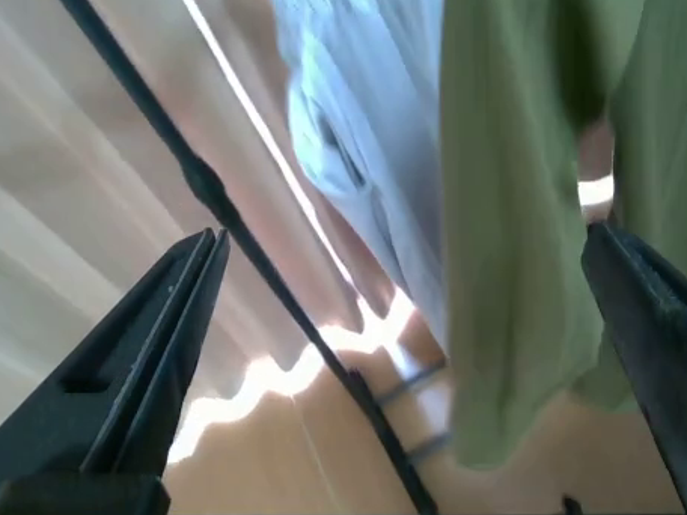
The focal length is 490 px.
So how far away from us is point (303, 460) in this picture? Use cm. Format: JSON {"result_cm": 114.4}
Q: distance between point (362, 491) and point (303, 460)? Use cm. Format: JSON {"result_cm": 16.1}
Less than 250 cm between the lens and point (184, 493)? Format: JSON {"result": true}
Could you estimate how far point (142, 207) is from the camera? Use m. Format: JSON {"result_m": 0.811}
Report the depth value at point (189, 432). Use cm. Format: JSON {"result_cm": 121.3}
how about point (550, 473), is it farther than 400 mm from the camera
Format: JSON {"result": true}
